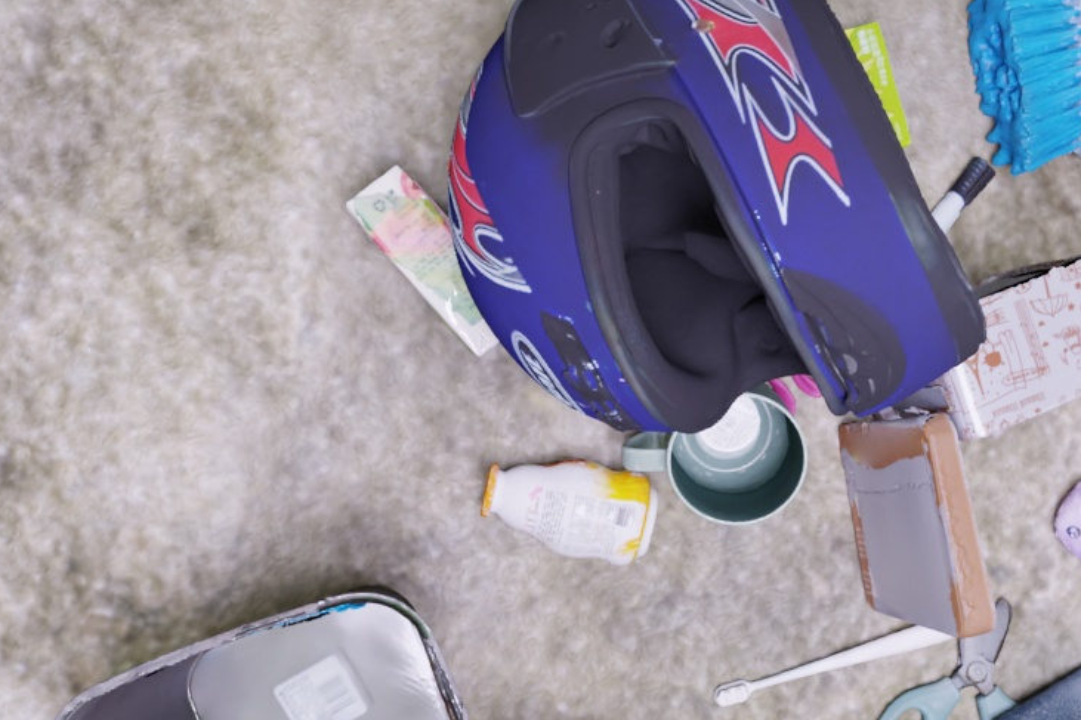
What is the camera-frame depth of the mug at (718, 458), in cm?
85.4
